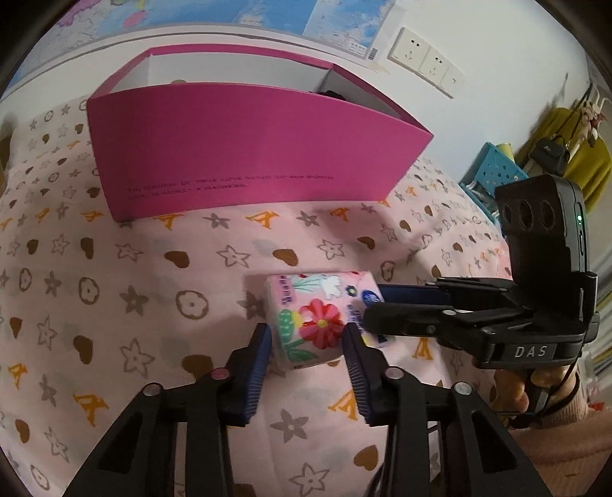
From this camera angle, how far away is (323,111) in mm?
134

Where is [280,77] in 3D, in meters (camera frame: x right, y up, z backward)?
(-0.041, 0.298, -0.275)

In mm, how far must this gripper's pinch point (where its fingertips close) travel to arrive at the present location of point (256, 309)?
35

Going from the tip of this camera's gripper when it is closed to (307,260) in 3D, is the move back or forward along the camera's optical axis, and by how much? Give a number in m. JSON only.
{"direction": "forward", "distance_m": 0.048}

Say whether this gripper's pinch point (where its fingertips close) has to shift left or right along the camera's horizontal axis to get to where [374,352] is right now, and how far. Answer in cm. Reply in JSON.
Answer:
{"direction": "right", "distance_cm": 2.8}

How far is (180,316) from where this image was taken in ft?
0.405

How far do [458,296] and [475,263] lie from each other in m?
0.170

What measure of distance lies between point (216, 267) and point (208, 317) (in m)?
0.036

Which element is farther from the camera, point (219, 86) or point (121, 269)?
point (121, 269)

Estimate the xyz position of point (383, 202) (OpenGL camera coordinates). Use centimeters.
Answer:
(9.1, 8.0, -26.6)

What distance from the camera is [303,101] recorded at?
12.4cm

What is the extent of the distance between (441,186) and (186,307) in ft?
1.481

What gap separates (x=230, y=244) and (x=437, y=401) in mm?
156

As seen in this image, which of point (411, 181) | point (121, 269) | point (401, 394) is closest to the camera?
point (401, 394)

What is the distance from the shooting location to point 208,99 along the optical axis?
0.099 metres

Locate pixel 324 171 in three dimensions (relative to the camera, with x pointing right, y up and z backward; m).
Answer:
(0.015, 0.084, -0.191)

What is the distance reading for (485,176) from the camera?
0.636 m

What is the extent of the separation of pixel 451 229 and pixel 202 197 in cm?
31.3

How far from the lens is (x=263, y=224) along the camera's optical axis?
7.31 inches

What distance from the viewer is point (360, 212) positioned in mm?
238

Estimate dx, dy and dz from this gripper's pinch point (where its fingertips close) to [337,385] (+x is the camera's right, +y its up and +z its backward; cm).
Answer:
(1.8, -3.6, 0.0)

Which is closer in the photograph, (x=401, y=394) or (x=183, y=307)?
(x=401, y=394)

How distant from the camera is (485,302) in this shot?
0.141m

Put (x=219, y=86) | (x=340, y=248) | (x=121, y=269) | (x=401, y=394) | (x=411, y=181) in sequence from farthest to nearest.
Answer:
1. (x=411, y=181)
2. (x=340, y=248)
3. (x=121, y=269)
4. (x=219, y=86)
5. (x=401, y=394)

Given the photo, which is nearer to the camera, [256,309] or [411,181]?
[256,309]

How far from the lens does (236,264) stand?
0.156m

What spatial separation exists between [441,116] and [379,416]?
0.682 m
